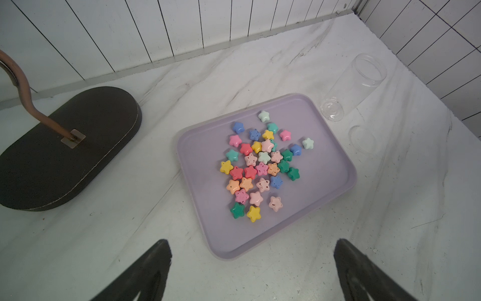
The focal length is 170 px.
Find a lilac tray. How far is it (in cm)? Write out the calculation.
Pixel: (326, 167)
Edges: (194, 203), (326, 124)
Apparent size = √((326 - 194)² + (203 - 124)²) = 154 px
Physical size ≈ 30.8 cm
Depth = focal length × physical size / apparent size = 170 × 30.8 / 154 = 34.0 cm
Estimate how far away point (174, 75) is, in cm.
36.2
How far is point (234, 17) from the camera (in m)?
0.400
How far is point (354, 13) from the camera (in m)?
0.588
